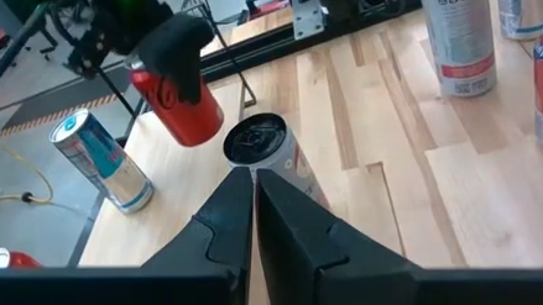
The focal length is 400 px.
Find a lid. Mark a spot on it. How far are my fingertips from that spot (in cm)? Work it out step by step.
Where the fingertips would meet: at (253, 184), depth ≈ 11.0 cm
Lid: at (255, 137), depth ≈ 31.9 cm
Ahead = object depth - fingertip depth = 31.9 - 11.0 = 20.9 cm
Right of the fingertips ≈ 2.1 cm
Down from the fingertips ≈ -0.1 cm
Total distance = √(ahead² + right² + down²) = √(20.9² + 2.1² + (-0.1)²) = 21.0 cm
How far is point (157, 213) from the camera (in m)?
0.47
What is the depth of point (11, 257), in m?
0.33
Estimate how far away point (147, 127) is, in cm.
64.0
